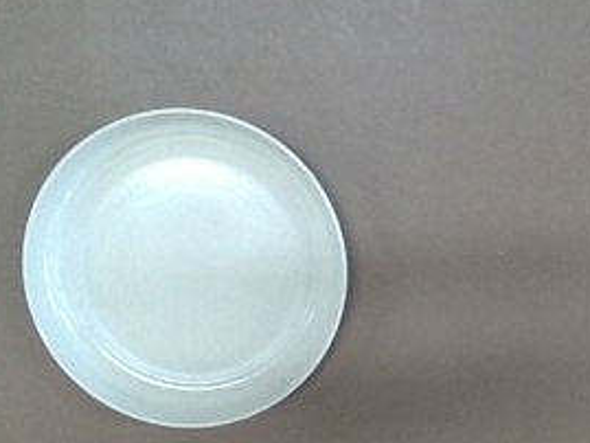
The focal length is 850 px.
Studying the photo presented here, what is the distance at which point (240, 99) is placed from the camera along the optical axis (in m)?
0.530

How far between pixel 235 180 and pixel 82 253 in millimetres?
108

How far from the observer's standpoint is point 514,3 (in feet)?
1.664

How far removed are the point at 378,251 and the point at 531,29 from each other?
0.164 m

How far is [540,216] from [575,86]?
0.081 m

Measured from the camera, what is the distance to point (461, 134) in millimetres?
520

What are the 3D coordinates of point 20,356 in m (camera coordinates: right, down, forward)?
(-0.178, 0.089, 0.563)

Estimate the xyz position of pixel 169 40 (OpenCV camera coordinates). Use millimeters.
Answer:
(-75, -109, 529)

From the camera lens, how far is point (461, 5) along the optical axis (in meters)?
0.510

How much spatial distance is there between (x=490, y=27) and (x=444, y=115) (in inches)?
2.31

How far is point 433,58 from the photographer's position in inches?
20.31

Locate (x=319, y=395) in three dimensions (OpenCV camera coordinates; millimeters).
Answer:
(16, 114, 547)

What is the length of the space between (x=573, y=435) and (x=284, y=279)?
214mm

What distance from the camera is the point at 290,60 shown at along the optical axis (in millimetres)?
524

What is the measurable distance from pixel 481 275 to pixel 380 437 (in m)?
0.125

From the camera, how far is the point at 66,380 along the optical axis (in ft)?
1.847

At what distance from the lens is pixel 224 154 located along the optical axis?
52.9 centimetres

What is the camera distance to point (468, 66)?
1.687 feet
